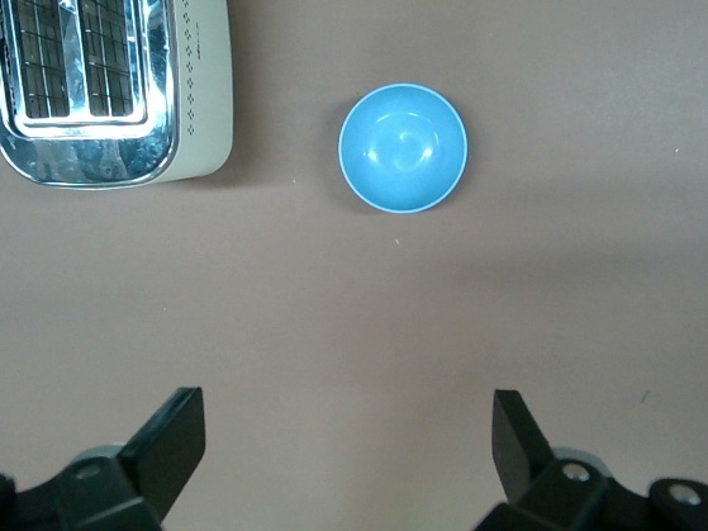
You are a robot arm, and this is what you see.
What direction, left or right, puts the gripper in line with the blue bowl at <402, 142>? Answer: right
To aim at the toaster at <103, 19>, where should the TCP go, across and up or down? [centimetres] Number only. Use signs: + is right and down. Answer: -22.7, -22.3
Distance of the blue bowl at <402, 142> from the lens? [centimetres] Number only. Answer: 55.6
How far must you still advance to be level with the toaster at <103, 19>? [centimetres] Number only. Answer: 27.4
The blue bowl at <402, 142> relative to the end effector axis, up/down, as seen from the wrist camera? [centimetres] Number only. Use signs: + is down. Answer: -13.0
